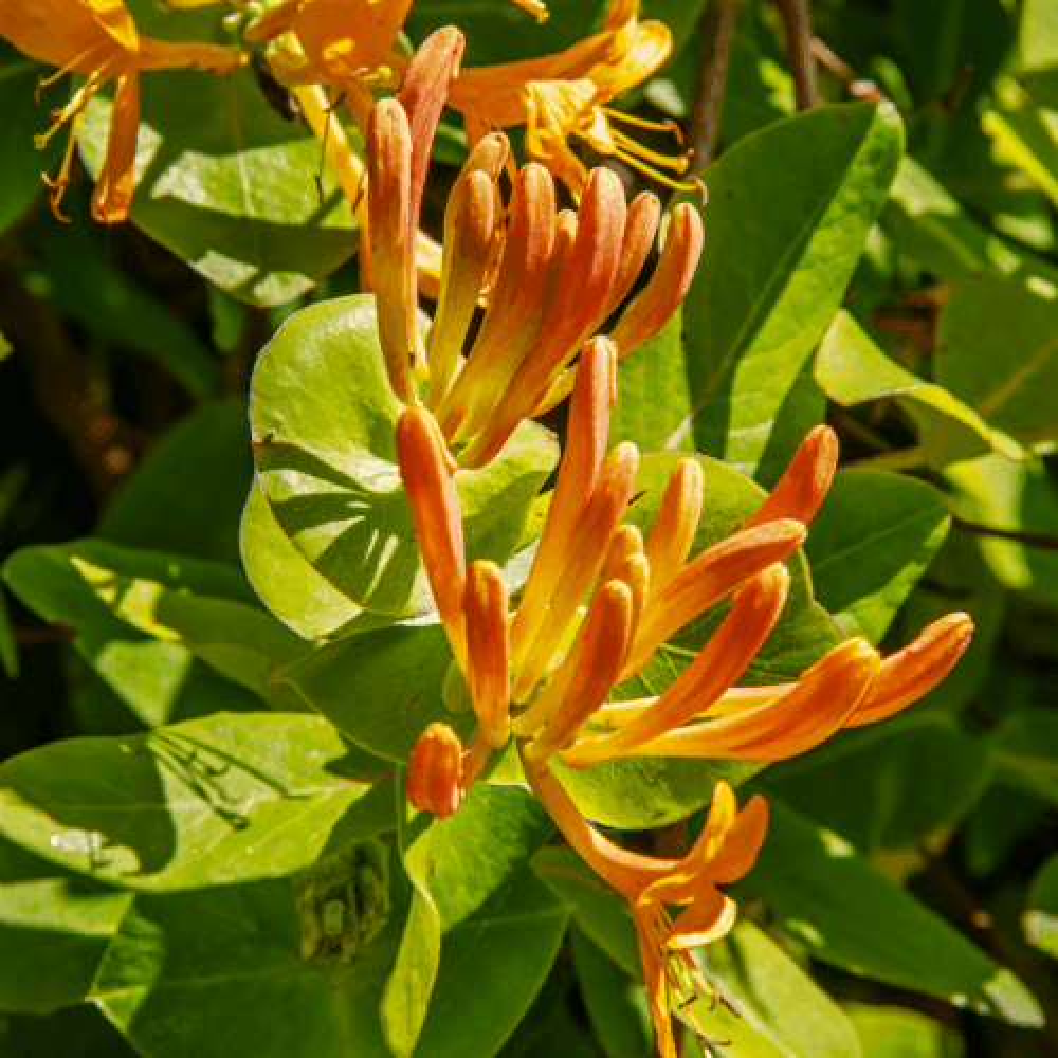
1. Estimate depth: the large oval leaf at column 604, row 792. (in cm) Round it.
About 21 cm.
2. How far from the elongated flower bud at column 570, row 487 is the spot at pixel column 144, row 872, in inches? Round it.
Roughly 3 in.
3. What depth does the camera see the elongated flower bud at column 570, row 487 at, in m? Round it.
Depth: 0.19 m.
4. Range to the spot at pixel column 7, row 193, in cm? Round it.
It's roughly 27 cm from the lens.
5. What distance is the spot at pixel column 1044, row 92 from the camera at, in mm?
Around 296 mm.
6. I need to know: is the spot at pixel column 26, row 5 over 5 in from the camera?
Yep
